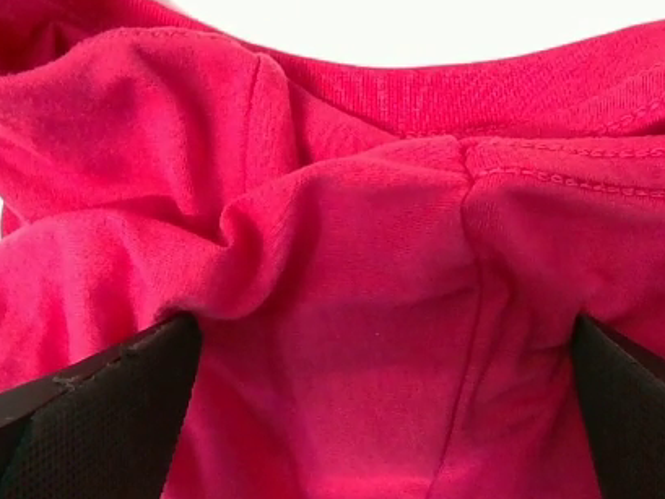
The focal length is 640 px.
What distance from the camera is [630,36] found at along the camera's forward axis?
0.422 feet

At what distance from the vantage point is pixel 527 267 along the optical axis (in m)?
0.13

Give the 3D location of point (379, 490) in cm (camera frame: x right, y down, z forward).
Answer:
(1.1, 5.5, 14.5)

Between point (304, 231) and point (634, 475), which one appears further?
point (304, 231)

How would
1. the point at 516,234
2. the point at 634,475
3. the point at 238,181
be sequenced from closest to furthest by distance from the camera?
the point at 634,475 → the point at 516,234 → the point at 238,181

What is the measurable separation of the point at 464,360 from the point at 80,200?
0.09m

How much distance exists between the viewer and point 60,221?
146 mm

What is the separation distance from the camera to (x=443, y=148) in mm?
125

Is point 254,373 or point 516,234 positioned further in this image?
point 254,373

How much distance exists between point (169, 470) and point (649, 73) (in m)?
0.13

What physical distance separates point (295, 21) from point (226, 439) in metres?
0.10

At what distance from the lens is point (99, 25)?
158 millimetres

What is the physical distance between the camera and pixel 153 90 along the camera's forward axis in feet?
0.45

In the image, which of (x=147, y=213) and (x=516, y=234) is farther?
(x=147, y=213)

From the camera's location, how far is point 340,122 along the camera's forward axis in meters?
0.14

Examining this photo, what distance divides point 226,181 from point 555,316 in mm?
77

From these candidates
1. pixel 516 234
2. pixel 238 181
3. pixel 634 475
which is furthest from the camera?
pixel 238 181

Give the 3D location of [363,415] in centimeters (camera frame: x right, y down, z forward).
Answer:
(0.7, 3.7, 14.2)

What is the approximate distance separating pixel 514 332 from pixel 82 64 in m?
0.11

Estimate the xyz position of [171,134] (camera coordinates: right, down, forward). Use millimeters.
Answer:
(-34, -24, 141)

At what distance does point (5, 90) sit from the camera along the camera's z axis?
0.455 feet

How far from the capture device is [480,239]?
12.4 centimetres
